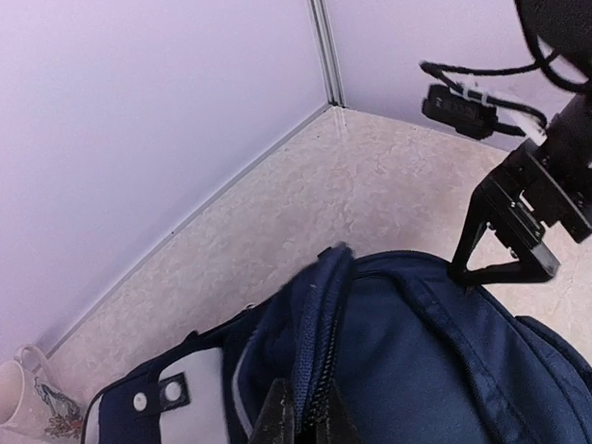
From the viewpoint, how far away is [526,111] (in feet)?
0.527

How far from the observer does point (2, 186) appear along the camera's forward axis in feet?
1.189

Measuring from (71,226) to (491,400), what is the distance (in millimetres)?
579

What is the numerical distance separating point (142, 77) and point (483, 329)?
21.99 inches

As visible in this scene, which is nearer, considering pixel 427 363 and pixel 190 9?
pixel 427 363

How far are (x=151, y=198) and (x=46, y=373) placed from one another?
350 millimetres

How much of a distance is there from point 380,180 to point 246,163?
0.957ft

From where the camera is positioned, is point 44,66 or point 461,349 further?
point 44,66

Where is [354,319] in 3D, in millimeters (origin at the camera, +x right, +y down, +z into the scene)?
(34, 57, 190)

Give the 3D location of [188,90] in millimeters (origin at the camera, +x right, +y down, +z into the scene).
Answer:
(-191, -233, 554)

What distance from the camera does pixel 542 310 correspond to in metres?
0.343

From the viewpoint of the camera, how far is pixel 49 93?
1.235 ft

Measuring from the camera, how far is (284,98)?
73.5cm

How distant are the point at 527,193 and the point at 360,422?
148mm

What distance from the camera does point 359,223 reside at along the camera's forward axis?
522mm

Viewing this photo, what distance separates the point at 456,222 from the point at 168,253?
1.585 feet

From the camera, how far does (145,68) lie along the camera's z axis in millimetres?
478

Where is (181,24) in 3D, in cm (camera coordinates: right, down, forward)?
(-19.5, -33.7, 48.9)

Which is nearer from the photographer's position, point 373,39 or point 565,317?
point 565,317

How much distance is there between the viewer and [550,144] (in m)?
0.146

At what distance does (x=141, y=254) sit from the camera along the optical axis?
0.593m

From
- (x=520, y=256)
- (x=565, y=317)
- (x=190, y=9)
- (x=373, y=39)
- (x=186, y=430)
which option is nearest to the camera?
(x=520, y=256)

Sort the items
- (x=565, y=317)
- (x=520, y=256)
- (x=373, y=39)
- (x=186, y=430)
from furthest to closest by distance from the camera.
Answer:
(x=373, y=39) > (x=565, y=317) > (x=186, y=430) > (x=520, y=256)
